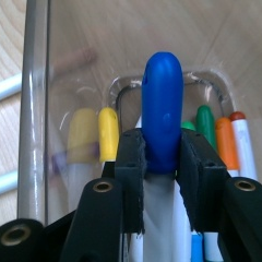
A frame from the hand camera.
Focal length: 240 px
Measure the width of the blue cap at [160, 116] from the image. ~1.6 cm
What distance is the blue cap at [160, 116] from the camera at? ~9.6 cm
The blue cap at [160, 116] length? ~5.0 cm
